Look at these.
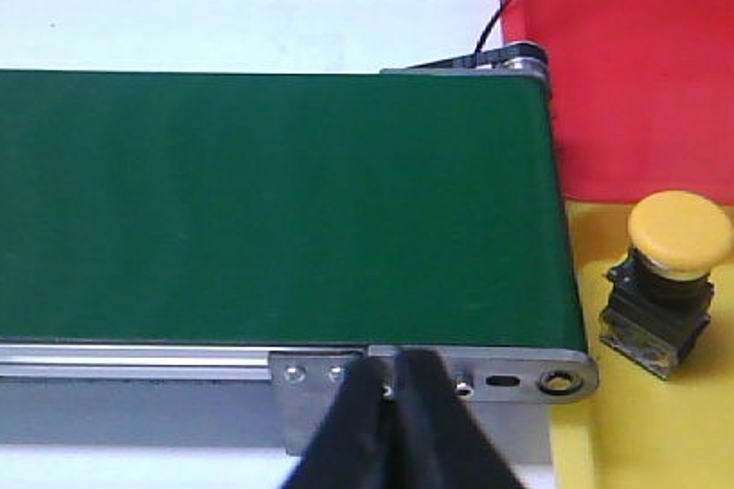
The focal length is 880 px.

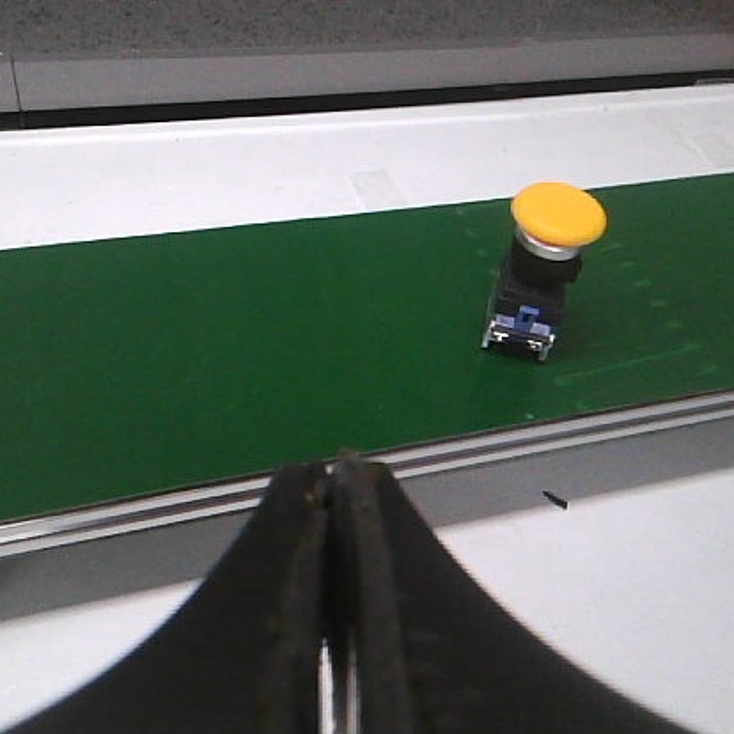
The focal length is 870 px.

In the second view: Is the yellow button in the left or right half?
right
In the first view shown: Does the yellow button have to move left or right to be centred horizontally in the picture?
left
